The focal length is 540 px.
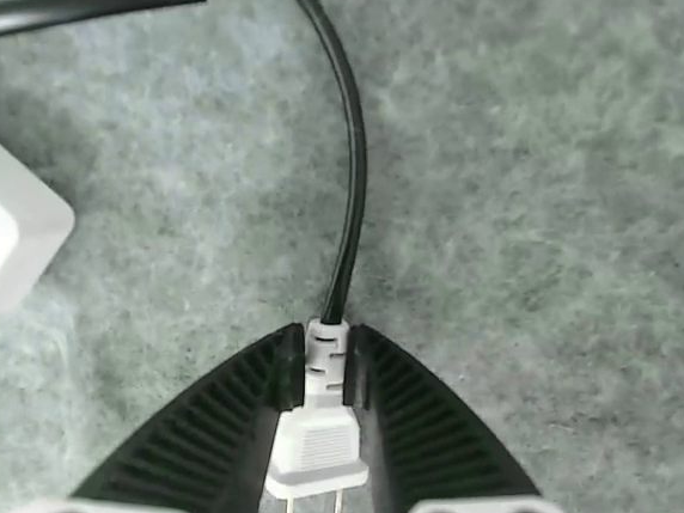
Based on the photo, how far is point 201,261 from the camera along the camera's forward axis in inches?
4.85

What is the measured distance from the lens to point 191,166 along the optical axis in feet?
0.39

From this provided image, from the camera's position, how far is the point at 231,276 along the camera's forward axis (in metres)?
0.12

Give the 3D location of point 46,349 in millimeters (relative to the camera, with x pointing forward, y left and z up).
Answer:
(132, 72, -23)

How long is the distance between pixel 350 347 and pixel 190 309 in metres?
0.04

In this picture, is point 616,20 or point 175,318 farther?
point 175,318

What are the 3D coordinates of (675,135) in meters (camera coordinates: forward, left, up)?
(0.108, -0.067, 0.024)

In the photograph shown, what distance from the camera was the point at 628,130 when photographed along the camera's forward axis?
109mm

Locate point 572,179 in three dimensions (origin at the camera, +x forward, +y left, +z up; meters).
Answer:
(0.112, -0.048, 0.016)

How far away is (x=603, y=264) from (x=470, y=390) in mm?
41

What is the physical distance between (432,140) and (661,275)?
0.06 meters

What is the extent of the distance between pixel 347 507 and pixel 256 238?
0.243ft

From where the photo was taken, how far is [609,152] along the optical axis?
0.11 m

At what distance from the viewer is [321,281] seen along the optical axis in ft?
0.40

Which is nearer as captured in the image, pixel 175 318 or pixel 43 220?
pixel 43 220

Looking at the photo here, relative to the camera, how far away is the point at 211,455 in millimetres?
88

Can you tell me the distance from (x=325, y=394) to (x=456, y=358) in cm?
3.1

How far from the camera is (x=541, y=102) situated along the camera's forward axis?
0.11 metres

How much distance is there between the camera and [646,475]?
13.1cm

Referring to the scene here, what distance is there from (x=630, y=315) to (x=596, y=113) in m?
0.04
